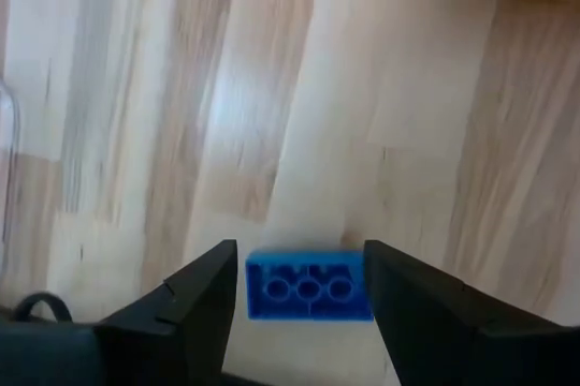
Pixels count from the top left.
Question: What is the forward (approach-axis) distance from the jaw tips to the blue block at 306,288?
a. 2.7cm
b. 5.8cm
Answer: b. 5.8cm

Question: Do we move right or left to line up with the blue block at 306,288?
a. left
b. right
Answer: b. right

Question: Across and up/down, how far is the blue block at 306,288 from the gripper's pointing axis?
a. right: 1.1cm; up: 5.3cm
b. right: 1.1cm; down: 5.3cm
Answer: b. right: 1.1cm; down: 5.3cm

